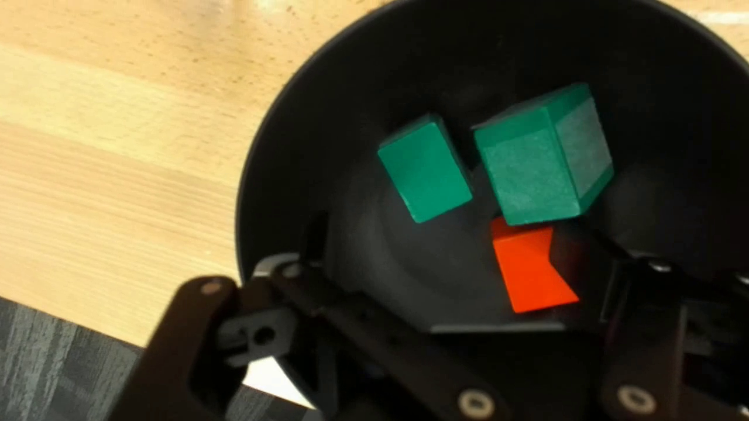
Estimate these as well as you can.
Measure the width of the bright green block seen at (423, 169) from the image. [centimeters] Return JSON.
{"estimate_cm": 2.8}
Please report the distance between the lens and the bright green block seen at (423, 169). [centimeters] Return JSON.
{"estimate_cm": 17.4}
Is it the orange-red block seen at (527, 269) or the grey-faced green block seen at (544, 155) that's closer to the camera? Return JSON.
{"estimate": "grey-faced green block"}
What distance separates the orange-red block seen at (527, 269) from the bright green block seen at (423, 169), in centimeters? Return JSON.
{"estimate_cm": 5.8}
